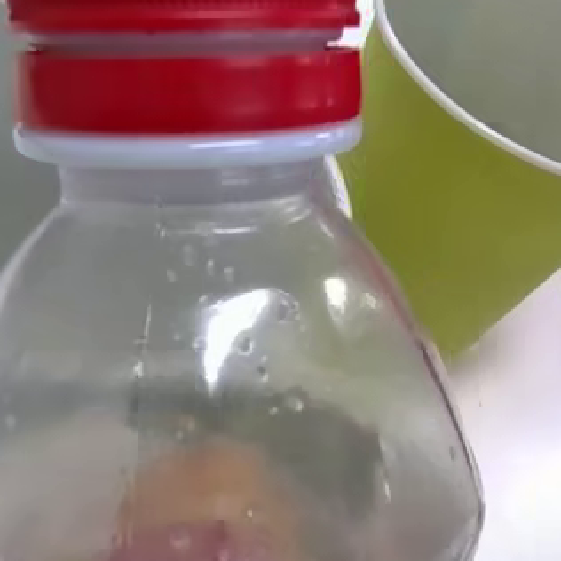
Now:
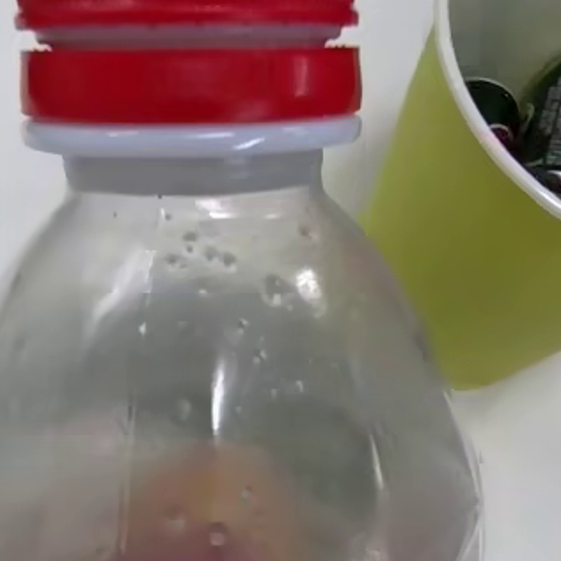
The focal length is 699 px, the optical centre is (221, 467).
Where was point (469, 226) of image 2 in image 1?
[377, 146]
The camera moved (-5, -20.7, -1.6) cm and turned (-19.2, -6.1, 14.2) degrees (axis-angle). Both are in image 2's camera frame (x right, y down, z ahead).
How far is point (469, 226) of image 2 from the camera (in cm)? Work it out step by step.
Same point in image 1: (377, 146)
Lens distortion: small
With the camera's turn undone = (377, 146) rotated by (19.2, 6.1, -14.2) degrees = (367, -272)
Shift in y = -272 − 226 = -498 px
Pixels from centre = -272 − 467 = -739 px
Depth = (focal length × move down − pixels from centre × move ahead) / shift = (699 × (-20.7) − (-739) × (-1.6)) / (-498) = (-14469.3 − 1182.4) / (-498) = -15651.7 / (-498) = 31.4 cm
